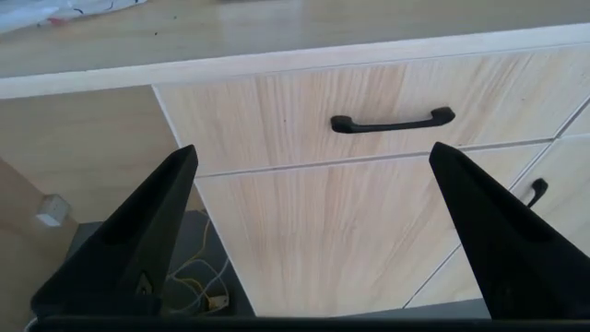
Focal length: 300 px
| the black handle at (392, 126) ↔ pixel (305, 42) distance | 5 inches |
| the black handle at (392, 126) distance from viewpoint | 12 inches |
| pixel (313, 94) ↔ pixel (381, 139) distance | 4 inches |
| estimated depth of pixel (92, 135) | 37 inches |
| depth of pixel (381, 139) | 13 inches |
